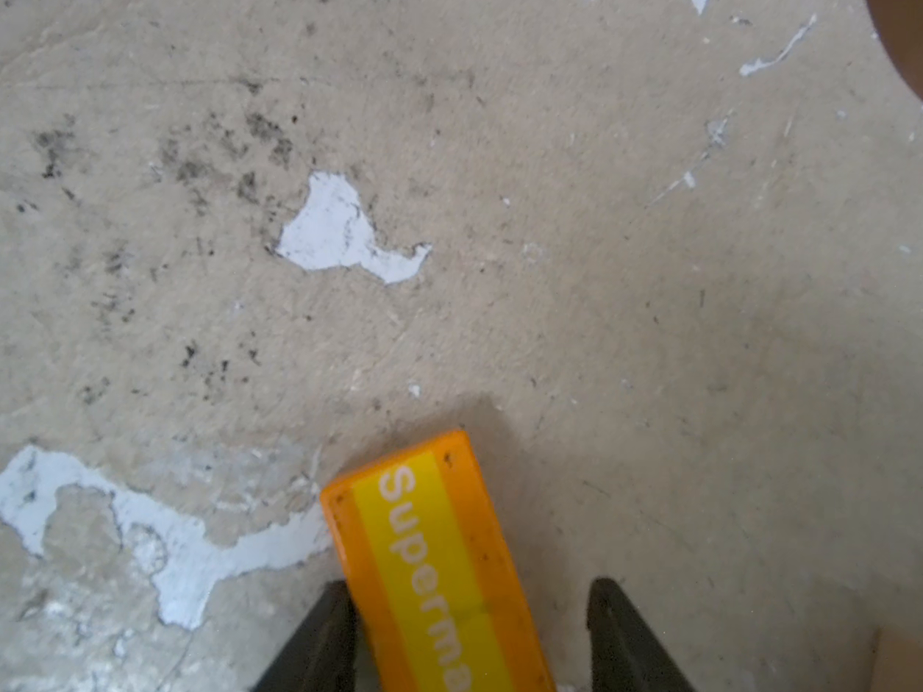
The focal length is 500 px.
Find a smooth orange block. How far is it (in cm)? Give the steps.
Position in the image: (429, 568)
Edge pixels: (370, 644), (523, 594)
Span in the image = sqrt((523 - 370)**2 + (644 - 594)**2) = 161 px
Physical span ~ 2.8 cm
Depth = focal length * physical span / span in the image = 500 * 2.8 / 161 = 8.7 cm
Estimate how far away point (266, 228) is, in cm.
10.6
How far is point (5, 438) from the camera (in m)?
0.094
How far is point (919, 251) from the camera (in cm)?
13.1
